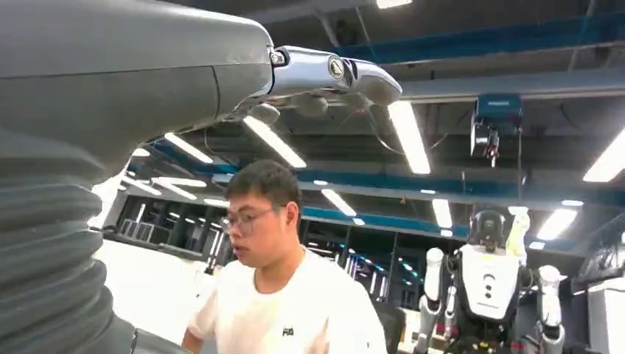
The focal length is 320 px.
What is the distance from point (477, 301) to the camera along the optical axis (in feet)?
4.56

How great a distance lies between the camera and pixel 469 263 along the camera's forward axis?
57.73 inches

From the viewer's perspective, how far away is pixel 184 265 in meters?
0.50

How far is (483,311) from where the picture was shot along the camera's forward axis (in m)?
1.37

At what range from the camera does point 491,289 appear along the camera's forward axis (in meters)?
1.40

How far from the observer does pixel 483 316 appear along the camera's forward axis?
1.36 meters

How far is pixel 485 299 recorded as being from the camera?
138.6 centimetres
